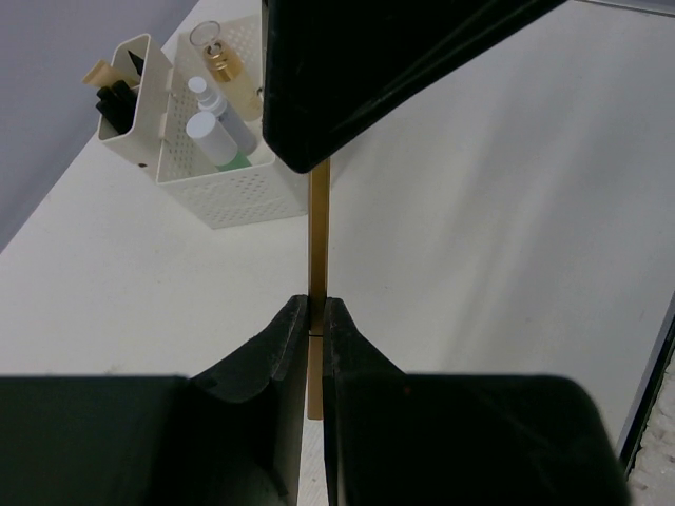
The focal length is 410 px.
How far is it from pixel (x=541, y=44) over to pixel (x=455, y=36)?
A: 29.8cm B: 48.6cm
B
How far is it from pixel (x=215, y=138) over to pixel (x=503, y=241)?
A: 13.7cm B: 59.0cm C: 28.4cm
C
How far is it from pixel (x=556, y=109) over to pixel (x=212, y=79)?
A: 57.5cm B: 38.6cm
B
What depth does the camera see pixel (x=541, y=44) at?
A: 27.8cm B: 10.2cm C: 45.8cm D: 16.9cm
C
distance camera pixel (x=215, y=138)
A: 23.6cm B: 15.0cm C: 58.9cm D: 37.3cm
D
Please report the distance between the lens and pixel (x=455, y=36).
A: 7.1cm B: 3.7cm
A
